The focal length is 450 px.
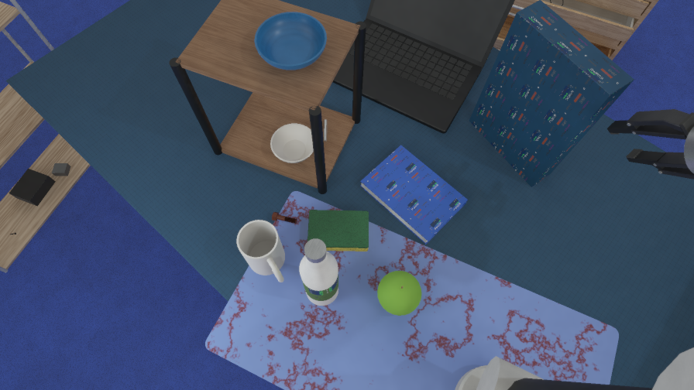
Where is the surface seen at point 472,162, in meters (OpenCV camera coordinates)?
(0.262, -0.069, 0.940)

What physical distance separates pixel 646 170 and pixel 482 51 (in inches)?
16.83

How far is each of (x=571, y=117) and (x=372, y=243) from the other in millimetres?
406

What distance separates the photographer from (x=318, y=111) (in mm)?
664

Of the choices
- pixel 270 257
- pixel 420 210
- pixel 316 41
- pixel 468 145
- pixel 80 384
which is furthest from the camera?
pixel 80 384

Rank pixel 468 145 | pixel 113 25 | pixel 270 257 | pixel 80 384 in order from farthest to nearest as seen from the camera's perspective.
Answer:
pixel 80 384 → pixel 113 25 → pixel 468 145 → pixel 270 257

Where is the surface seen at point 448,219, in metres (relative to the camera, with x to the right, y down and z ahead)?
(0.194, 0.047, 0.862)

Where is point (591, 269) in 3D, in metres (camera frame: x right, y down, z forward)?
(0.458, 0.140, 0.843)

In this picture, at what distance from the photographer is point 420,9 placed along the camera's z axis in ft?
3.392

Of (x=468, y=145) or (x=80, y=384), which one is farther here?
(x=80, y=384)

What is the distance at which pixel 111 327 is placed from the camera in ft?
4.862

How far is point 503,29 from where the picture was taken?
2037 mm

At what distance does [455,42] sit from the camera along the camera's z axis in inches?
40.70

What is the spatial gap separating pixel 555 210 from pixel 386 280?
0.388 m

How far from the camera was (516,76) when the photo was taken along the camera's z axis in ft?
2.584

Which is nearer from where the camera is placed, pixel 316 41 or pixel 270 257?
pixel 316 41

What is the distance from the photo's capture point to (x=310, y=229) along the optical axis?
2.766 ft

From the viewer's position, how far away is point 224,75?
2.267 feet

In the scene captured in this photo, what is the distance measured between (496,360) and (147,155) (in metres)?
0.768

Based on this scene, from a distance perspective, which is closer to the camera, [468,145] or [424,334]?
[424,334]

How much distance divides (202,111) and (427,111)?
468mm

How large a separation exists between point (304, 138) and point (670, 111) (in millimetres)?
623

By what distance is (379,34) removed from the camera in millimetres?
1073
